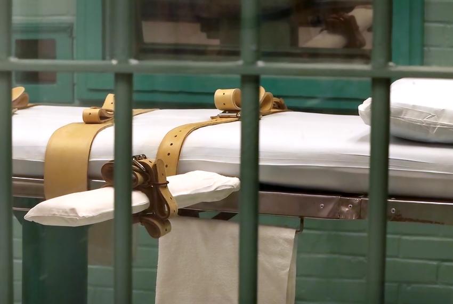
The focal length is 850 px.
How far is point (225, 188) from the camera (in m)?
2.351
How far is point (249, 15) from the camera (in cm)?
172.3
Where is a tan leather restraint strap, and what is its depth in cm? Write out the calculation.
Pixel: (226, 116)
Edges: (156, 156), (268, 92)
Span in the image = √((268 - 156)² + (156 - 92)²) = 129 px
Physical span ≈ 38.0 cm
Depth = focal length · physical span / span in the image = 850 · 38.0 / 129 = 250.4 cm
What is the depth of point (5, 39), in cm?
182.8
